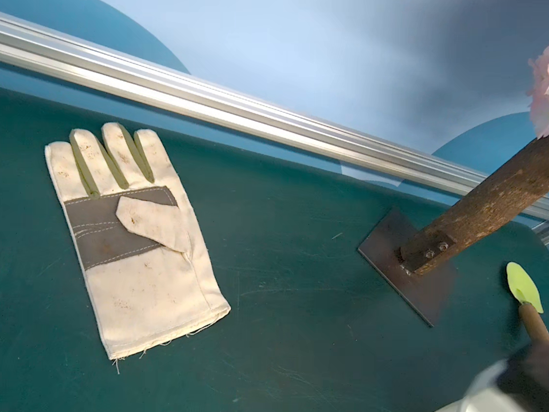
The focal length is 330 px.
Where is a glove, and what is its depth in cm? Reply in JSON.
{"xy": [156, 298], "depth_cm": 31.7}
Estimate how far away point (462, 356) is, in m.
0.428
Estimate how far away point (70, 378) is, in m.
0.265
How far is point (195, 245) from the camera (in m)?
0.356
